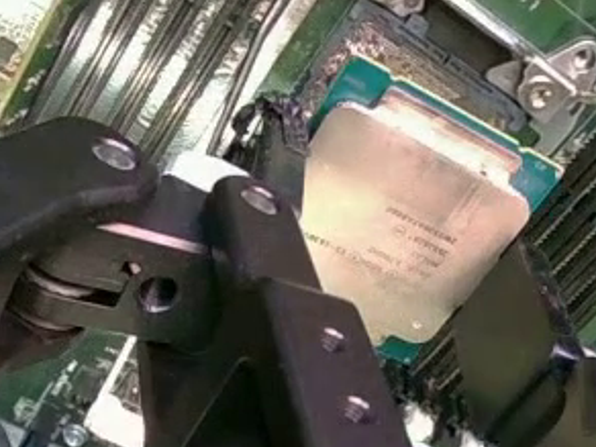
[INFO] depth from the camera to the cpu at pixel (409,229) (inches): 6.0
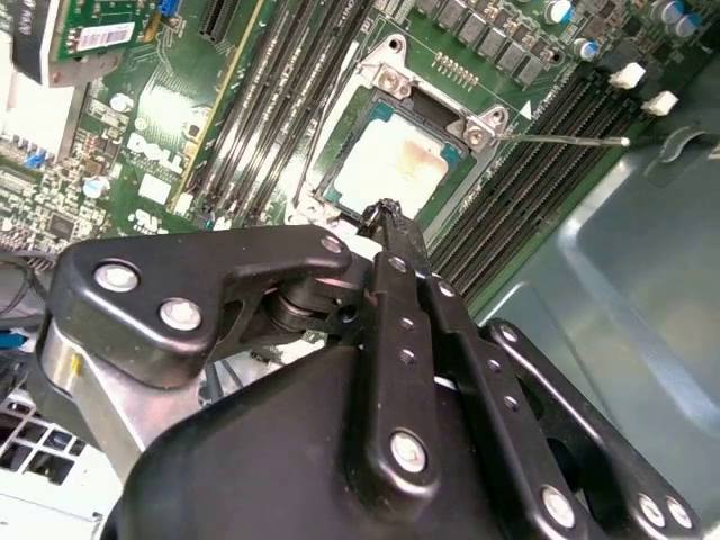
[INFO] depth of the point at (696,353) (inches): 5.7
